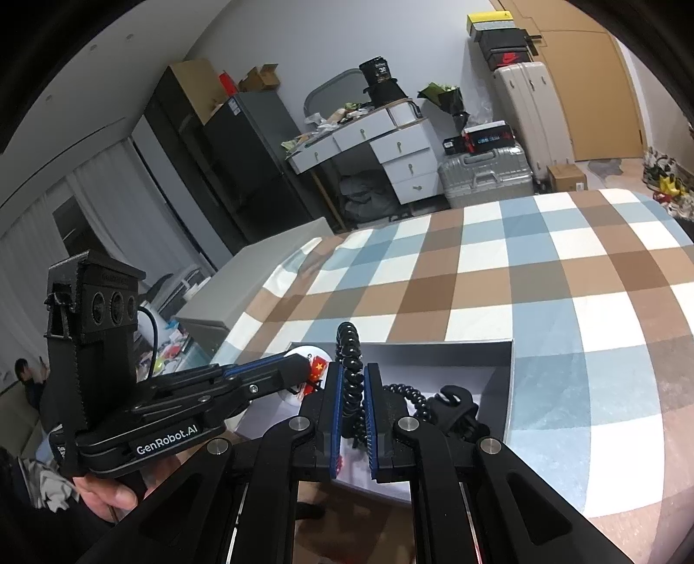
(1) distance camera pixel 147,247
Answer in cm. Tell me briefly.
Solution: The camera is separated from pixel 147,247 by 247.5 cm.
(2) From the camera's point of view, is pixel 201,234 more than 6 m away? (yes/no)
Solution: No.
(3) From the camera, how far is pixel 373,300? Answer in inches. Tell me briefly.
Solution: The range from the camera to pixel 373,300 is 13.4 in.
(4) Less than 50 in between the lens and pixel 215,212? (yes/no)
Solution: No.
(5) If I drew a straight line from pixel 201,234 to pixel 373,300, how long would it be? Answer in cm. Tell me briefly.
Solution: Going straight from pixel 201,234 to pixel 373,300 covers 300.1 cm.
